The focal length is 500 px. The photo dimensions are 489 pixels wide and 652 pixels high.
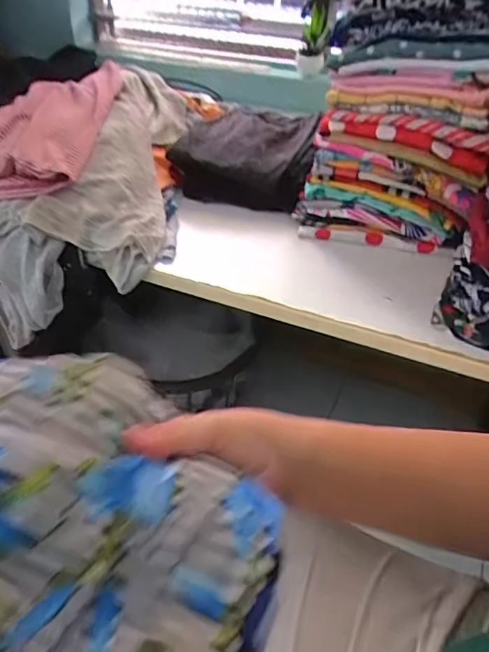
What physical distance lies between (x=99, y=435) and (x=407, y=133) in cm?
46.1

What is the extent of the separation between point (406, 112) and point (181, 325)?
590mm

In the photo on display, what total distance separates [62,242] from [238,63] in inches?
28.24

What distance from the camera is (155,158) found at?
0.72m

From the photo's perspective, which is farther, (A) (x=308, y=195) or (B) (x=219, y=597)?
(A) (x=308, y=195)

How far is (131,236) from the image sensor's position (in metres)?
0.57

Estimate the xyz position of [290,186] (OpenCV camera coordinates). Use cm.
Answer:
(6.2, -18.7, 67.0)

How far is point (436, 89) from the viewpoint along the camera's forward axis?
0.51 m

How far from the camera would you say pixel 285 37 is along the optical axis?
1022 mm

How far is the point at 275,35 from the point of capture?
3.434ft

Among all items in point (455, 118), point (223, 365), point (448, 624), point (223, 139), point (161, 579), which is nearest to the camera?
point (161, 579)

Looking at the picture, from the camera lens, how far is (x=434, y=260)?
1.990 ft

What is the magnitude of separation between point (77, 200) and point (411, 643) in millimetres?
559

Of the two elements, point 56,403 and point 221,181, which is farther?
point 221,181

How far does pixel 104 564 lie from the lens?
0.22 m

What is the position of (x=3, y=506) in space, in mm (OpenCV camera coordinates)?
(-102, 76, 211)

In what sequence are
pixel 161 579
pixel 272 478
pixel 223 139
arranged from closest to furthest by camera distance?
pixel 161 579, pixel 272 478, pixel 223 139

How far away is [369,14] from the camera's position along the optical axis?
50.0 centimetres

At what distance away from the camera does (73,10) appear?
3.708 feet

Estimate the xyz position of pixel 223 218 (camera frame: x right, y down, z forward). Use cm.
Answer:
(-2.9, -14.6, 67.8)

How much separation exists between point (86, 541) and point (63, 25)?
1.28 meters

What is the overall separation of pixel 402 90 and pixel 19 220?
44.5 cm

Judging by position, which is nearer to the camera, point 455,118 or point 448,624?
point 448,624
